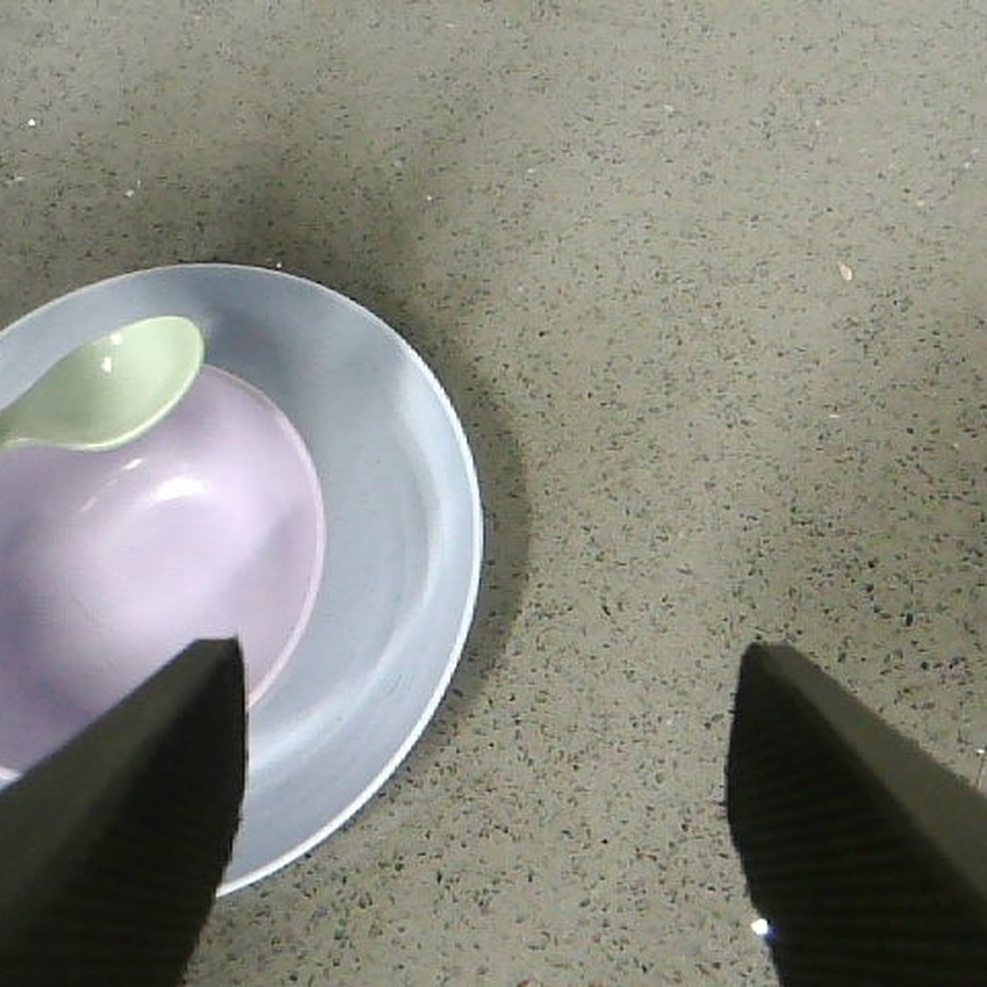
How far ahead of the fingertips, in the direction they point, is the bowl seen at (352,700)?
7.1 inches
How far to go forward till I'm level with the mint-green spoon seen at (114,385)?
6.6 inches
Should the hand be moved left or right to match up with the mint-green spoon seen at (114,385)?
Left
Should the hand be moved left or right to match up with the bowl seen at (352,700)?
Left
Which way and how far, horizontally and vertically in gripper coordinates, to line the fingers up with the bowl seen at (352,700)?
Left by 1.8 inches and down by 4.7 inches
